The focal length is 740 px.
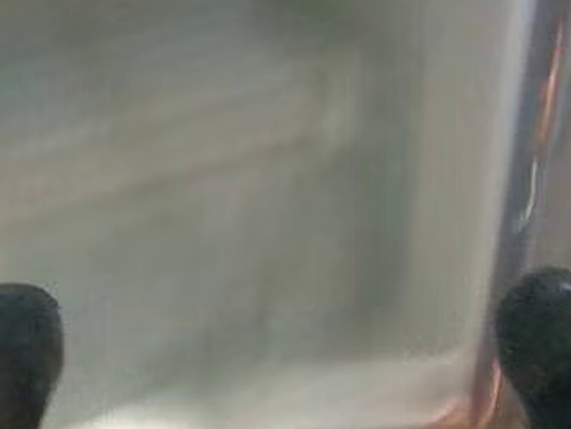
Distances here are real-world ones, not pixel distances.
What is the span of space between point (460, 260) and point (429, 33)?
0.554ft

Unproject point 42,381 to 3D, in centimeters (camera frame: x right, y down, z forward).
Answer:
(-3.2, 2.2, 9.3)

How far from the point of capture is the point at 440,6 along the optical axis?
0.485m

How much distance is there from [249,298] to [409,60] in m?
0.239

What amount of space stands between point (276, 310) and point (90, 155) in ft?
0.789

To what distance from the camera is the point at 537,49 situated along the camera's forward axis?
44.0cm

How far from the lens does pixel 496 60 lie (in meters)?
0.464

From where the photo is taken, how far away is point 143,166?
0.520m

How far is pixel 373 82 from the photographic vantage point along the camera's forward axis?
571 millimetres

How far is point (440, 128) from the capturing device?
0.525 m

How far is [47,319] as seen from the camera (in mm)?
95

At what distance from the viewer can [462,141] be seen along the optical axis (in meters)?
0.512

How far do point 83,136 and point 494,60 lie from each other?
0.886 ft

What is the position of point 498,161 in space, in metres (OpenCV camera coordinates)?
(0.138, -0.033, 0.494)

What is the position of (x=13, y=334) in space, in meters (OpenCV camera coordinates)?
(-0.031, 0.014, 0.083)

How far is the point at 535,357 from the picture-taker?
91 mm
